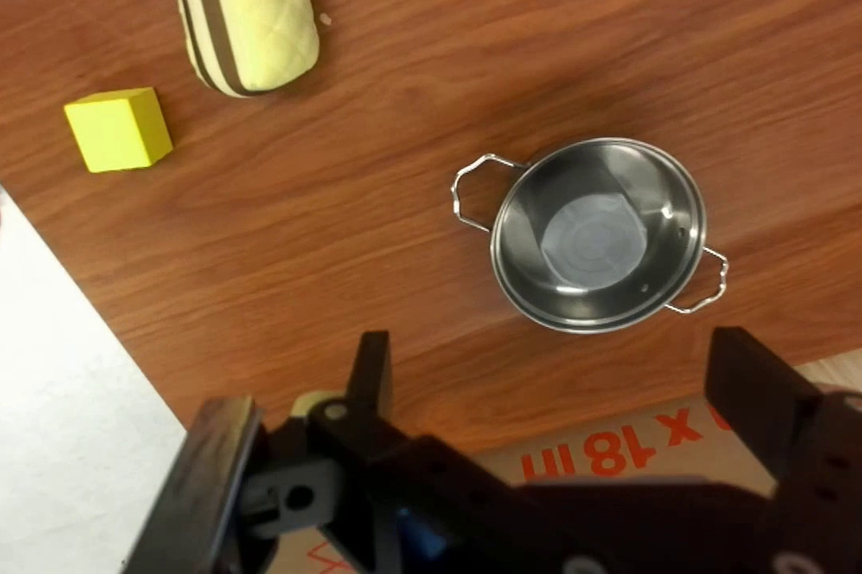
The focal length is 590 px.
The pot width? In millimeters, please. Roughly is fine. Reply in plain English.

Somewhere near 102 mm.

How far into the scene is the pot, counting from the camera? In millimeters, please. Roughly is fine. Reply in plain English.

That's 247 mm.

